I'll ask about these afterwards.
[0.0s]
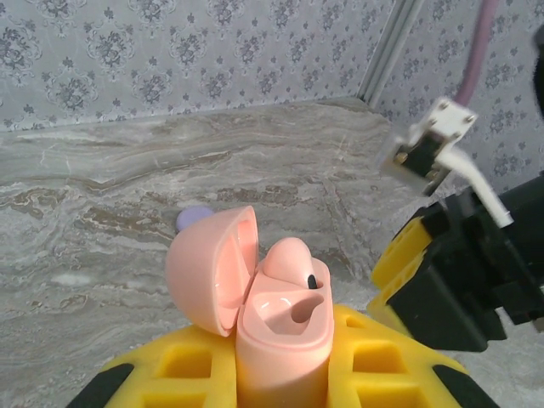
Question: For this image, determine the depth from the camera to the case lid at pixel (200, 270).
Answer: I'd say 6.0 centimetres.

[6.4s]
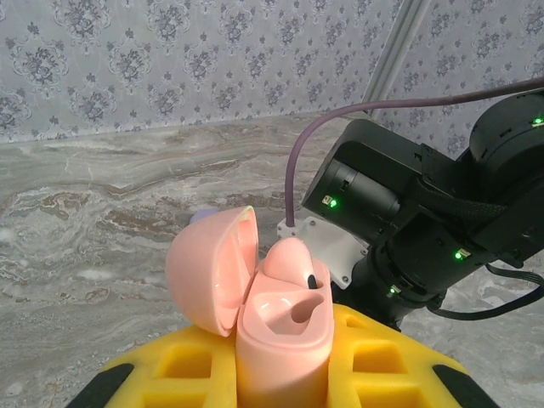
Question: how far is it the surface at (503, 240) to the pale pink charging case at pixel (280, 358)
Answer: Around 17.2 centimetres.

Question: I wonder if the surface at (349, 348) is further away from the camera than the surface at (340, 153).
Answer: no

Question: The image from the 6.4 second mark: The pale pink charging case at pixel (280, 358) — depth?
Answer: It's 5.7 centimetres away.

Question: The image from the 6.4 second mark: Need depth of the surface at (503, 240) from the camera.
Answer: The surface at (503, 240) sits about 17.7 centimetres away.

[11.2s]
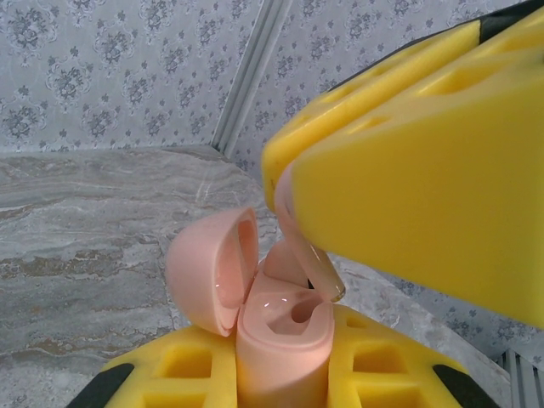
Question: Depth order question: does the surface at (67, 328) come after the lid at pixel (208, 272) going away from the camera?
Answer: yes

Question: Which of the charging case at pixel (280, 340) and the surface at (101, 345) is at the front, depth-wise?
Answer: The charging case at pixel (280, 340) is nearer the lens.

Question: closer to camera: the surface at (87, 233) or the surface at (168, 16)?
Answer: Going with the surface at (87, 233).

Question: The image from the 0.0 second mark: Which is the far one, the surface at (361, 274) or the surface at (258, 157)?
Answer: The more distant is the surface at (258, 157).

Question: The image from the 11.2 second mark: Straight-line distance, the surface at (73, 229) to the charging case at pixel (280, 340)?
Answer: Close to 40.1 centimetres.

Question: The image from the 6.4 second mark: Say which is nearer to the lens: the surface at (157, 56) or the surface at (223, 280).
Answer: The surface at (223, 280) is the nearer one.

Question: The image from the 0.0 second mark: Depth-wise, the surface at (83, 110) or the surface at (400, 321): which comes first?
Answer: Pretty sure it's the surface at (400, 321).

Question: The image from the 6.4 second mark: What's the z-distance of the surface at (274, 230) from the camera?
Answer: About 45.3 centimetres from the camera.

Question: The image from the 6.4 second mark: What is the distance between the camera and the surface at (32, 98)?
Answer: About 45.6 centimetres.

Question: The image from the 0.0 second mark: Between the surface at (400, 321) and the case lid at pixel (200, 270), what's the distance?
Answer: My estimate is 15.8 centimetres.

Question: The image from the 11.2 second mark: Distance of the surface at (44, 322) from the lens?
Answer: 29.0 centimetres from the camera.

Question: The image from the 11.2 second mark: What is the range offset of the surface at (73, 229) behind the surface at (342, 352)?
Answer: The surface at (73, 229) is farther by 32.5 centimetres.

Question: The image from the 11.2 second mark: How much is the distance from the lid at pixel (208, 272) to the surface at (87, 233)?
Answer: Roughly 39.2 centimetres.

